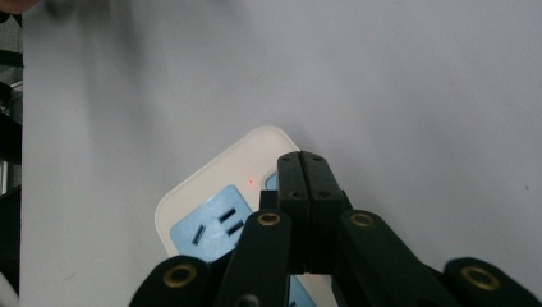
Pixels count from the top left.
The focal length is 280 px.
camera-to-strip @ (219, 186) distance ... 121 millimeters
camera depth of the surface at (111, 227) ... 157 millimeters
the small red light @ (251, 181) vs the surface at (17, 136) nearer ... the small red light @ (251, 181)
the surface at (426, 18) or the surface at (441, 220) in front ... the surface at (441, 220)
